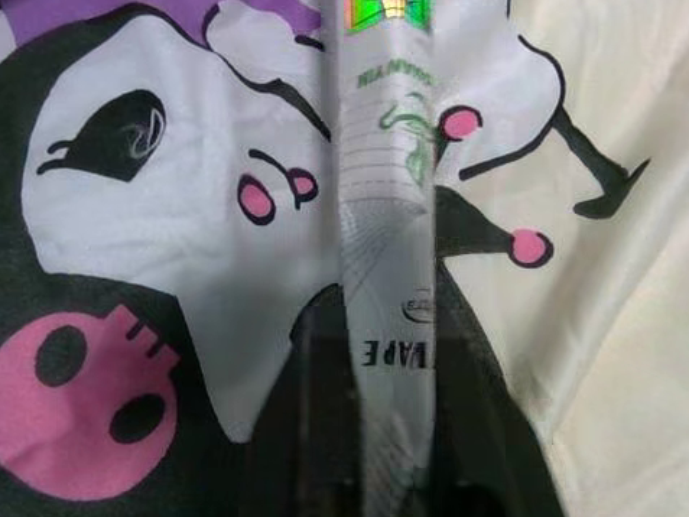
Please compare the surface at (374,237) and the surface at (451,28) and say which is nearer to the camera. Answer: surface at (374,237)
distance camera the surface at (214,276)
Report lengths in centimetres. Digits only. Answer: 11
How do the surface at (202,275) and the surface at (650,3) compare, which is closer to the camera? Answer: surface at (202,275)
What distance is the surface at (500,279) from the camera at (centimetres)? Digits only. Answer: 12
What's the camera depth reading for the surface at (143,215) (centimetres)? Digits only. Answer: 11
